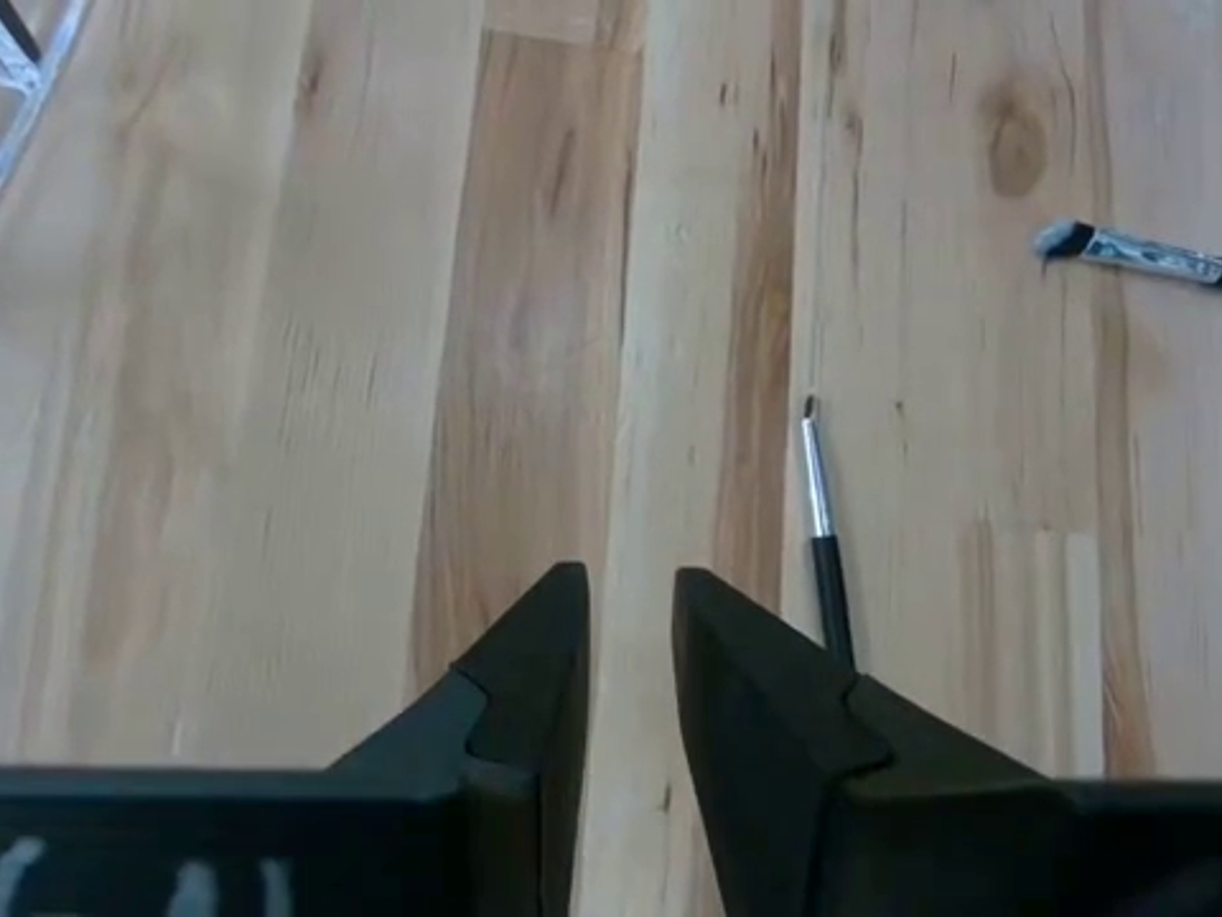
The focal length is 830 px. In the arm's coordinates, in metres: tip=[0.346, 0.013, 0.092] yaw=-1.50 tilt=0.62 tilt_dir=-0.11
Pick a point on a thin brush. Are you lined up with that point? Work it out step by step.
Thin brush: pixel (821, 520)
Where the gripper would land, going straight down: (569, 644)
Gap right in the picture ≈ 0.062 m
Gap up in the picture ≈ 0.031 m
Picture right, in the arm's axes = (cos(yaw), sin(yaw)) = (cos(-1.50), sin(-1.50)) = (0.071, -0.997)
Picture up, in the arm's axes = (-sin(yaw), cos(yaw)) = (0.997, 0.071)
Move = gap right × picture right + gap up × picture up = 0.062 × (0.071, -0.997) + 0.031 × (0.997, 0.071) = (0.035, -0.060) m
Goal = tip + move = (0.346, 0.013) + (0.035, -0.060) = (0.381, -0.047) m
Length of the move = √(0.035² + (-0.060)²) = 0.069 m
Lined up (within 0.02 m)? 0.069 ≥ 0.02, so no
